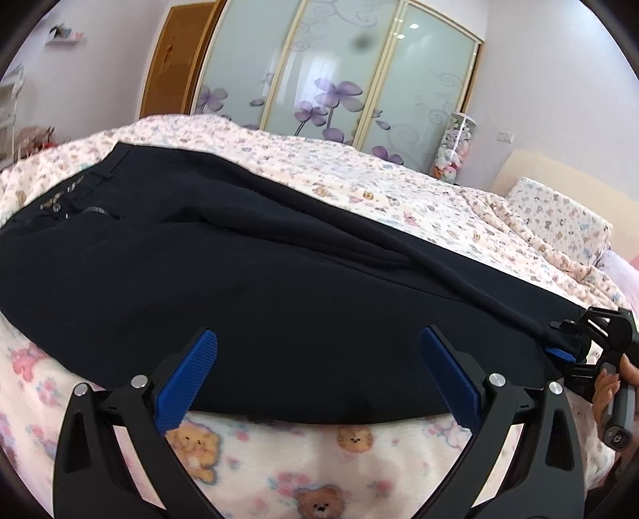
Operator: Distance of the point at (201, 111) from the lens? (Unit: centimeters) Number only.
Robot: 175
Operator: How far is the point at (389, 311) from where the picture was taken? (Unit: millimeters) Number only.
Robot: 216
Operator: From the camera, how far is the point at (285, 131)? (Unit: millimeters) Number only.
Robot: 1919
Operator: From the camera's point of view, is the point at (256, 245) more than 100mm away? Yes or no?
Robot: Yes
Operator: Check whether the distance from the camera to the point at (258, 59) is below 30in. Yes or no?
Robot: No
